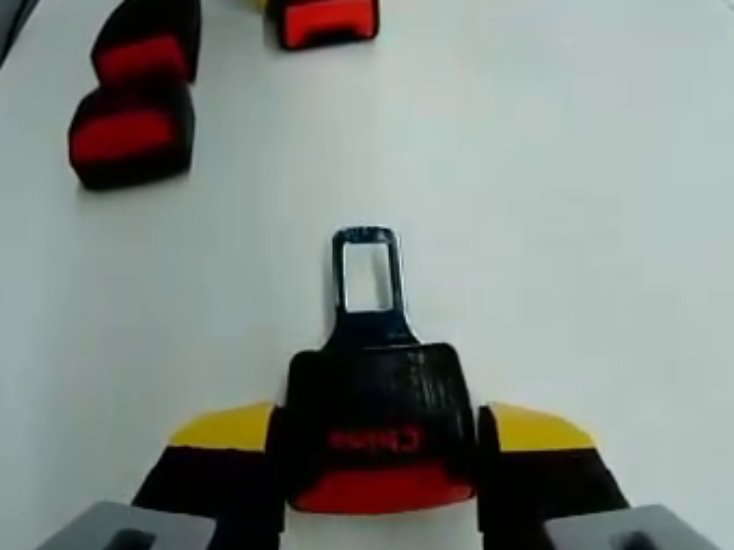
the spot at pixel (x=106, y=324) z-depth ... 14.4 cm
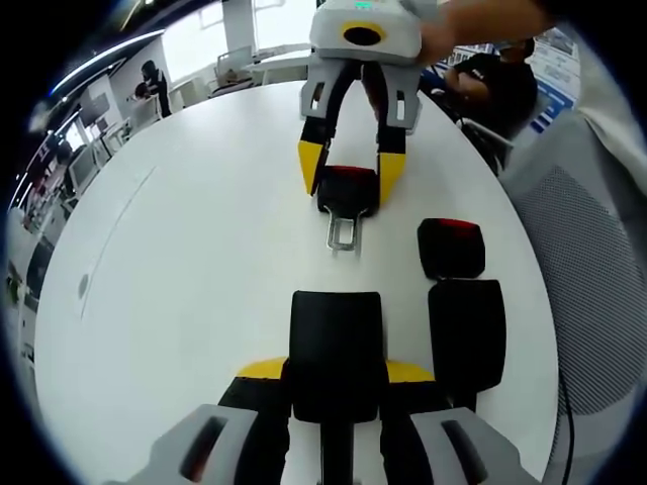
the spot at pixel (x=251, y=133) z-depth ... 27.4 cm
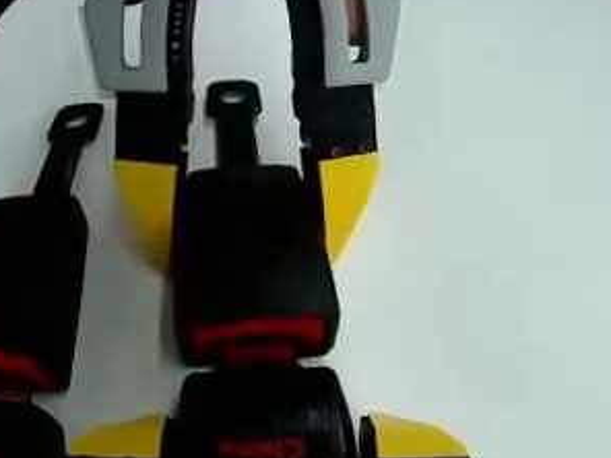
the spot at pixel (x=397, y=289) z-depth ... 17.1 cm
